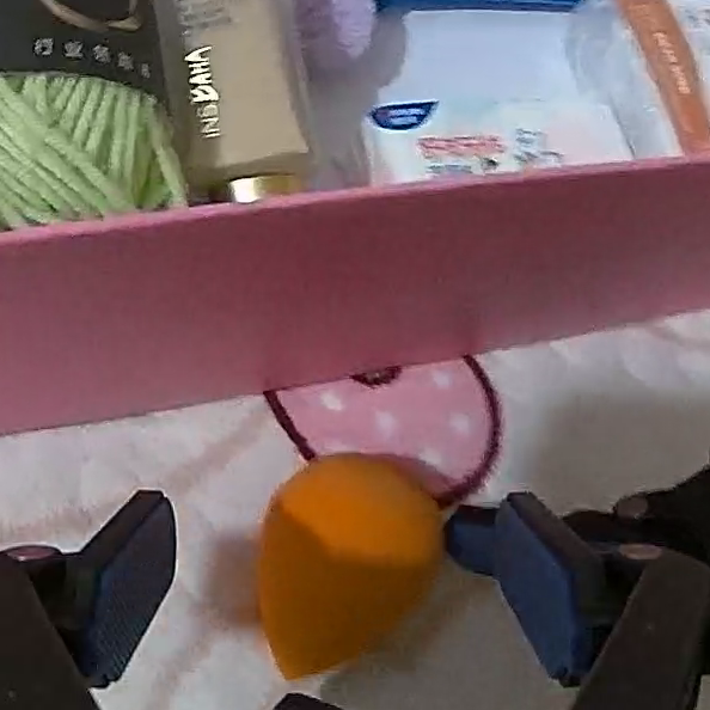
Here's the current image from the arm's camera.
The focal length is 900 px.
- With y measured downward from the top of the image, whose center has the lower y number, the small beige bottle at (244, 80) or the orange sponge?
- The small beige bottle.
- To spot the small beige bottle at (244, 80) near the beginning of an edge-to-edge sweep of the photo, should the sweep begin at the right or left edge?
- Left.
